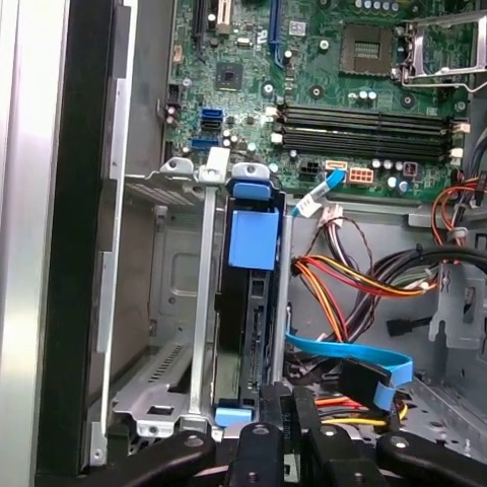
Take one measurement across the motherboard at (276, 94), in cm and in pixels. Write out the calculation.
Real size ≈ 24.4 cm
Endpoints: (168, 90), (467, 101)
Apparent size = √((467 - 168)² + (101 - 90)²) = 299 px
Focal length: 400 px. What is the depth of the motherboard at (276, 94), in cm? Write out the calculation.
Depth = focal length × real size / apparent size = 400 × 24.4 / 299 = 32.6 cm
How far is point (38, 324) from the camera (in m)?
0.35
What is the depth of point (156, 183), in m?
0.20
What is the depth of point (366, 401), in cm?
13.7
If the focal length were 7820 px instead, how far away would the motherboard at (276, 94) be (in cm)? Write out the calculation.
Depth = focal length × real size / apparent size = 7820 × 24.4 / 299 = 638.2 cm
